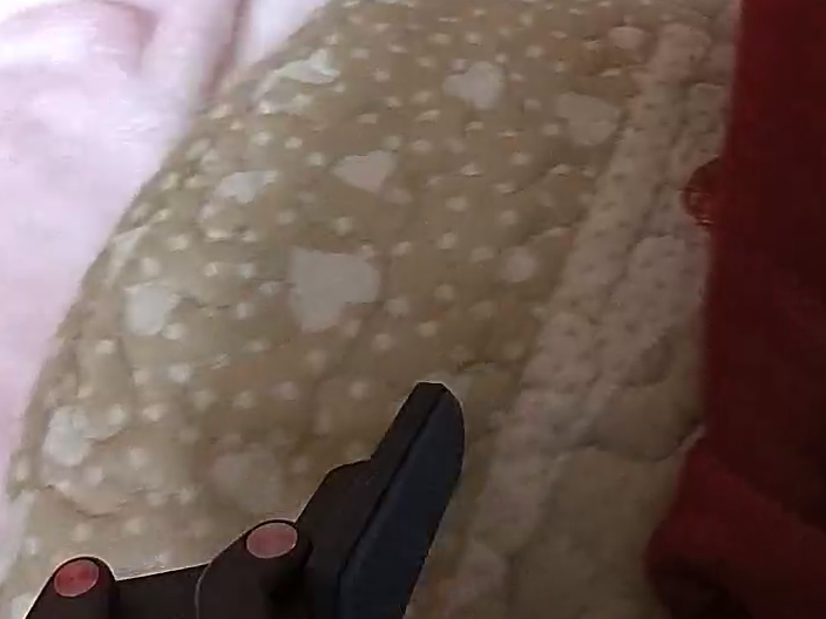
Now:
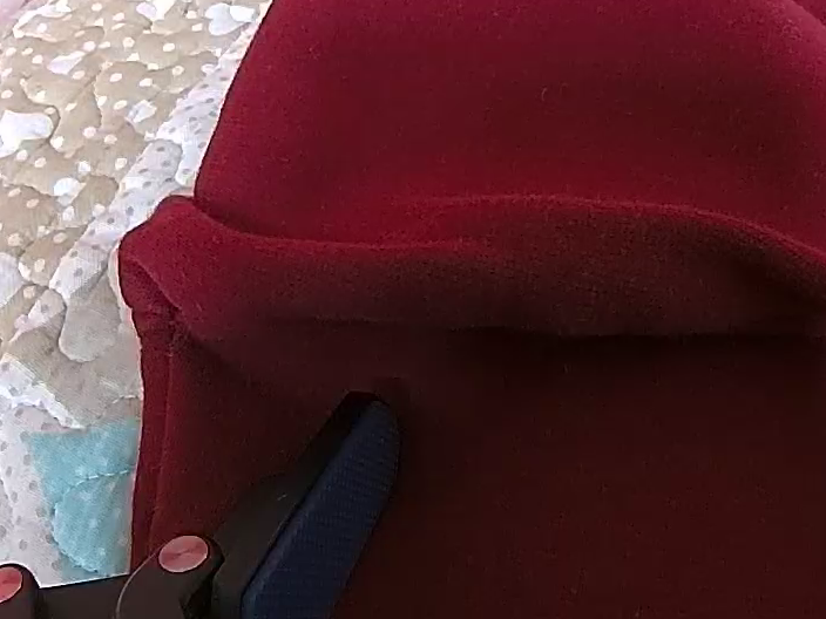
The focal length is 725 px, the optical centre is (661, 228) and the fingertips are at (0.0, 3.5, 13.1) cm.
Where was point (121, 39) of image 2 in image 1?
[442, 137]
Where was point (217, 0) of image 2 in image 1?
[563, 87]
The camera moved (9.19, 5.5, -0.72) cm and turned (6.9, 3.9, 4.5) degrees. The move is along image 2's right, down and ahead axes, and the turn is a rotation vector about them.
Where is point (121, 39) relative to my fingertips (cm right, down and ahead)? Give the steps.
Match in image 1: (442, 137)
Lens distortion: too large to triangulate
Depth by eye ~ 15.5 cm
Right of the camera ~ -15.0 cm
Down from the camera ~ -5.3 cm
From the fingertips = (right, down, depth) - fingertips = (-15.0, -5.3, 15.5) - (0.0, 3.5, 13.1) = (-15.0, -8.8, 2.4) cm
If I closed now, would that point be between the fingertips? no
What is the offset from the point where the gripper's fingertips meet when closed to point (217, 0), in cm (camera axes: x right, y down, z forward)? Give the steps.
Match in image 1: (563, 87)
Lens distortion: too large to triangulate
Depth by eye ~ 17.3 cm
Right of the camera ~ -12.8 cm
Down from the camera ~ -6.6 cm
From the fingertips = (right, down, depth) - fingertips = (-12.8, -6.6, 17.3) - (0.0, 3.5, 13.1) = (-12.8, -10.1, 4.2) cm
If I closed now, would that point be between the fingertips? no
